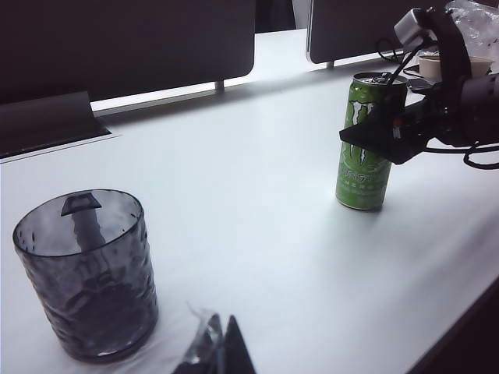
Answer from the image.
what is distance of the cup near <86, 273> to the camera
Approx. 21.0 centimetres
Question for the scene: gripper goes 51 centimetres ahead in its facing direction — is the can near <362, 178> still beyond it? (yes/no)
No
What lateral offset separates the cup near <86, 273> from the gripper's fingertips?
Left: 9.2 centimetres
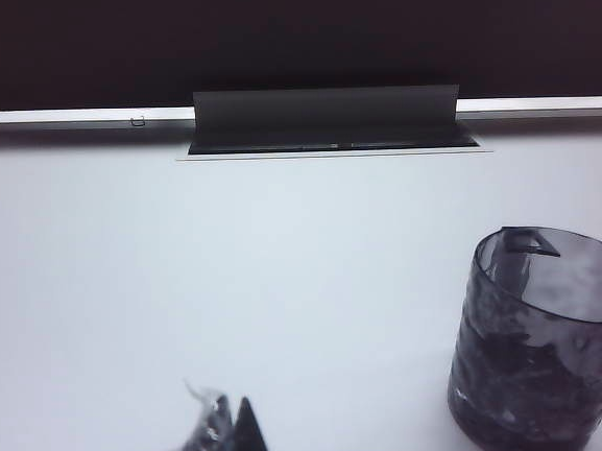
what is distance of the cup near <527, 346> to the camera
Approx. 20.6 centimetres
What lateral offset separates the cup near <527, 346> from the gripper's fingertips?
Right: 11.6 centimetres
